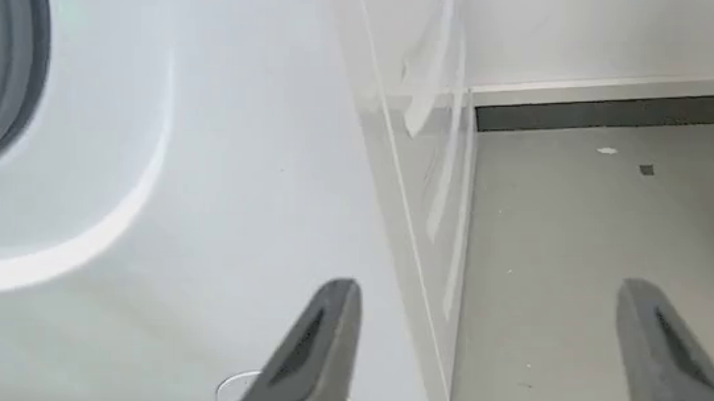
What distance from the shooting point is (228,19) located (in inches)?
12.14

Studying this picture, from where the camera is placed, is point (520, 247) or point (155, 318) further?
point (520, 247)

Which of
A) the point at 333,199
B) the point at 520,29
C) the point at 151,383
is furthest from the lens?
the point at 520,29

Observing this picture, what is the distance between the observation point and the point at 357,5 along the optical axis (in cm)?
33.5

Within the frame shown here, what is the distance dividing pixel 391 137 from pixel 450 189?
25.4 cm

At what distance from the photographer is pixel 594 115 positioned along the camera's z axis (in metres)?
0.88

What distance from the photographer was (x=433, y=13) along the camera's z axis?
57.3cm

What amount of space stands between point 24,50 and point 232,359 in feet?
0.78

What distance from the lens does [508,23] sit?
0.82 metres

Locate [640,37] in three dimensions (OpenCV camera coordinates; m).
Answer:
(0.352, -0.206, 0.785)

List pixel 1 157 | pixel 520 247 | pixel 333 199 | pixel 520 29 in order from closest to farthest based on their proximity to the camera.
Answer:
pixel 333 199, pixel 1 157, pixel 520 247, pixel 520 29

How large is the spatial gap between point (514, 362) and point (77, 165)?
411 mm

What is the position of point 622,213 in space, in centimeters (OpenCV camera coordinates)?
(31.8, 1.3, 74.7)

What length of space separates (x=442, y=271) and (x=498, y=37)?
39.9 cm

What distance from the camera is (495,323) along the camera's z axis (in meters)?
0.66

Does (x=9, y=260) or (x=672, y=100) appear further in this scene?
(x=672, y=100)

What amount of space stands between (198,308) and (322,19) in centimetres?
23.3

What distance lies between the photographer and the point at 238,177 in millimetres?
367

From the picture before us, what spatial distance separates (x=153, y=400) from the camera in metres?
0.55

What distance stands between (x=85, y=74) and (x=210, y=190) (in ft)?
0.28

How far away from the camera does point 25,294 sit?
18.69 inches

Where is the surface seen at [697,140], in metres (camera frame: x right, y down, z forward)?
(0.452, -0.084, 0.817)

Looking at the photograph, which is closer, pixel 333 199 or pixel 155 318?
pixel 333 199
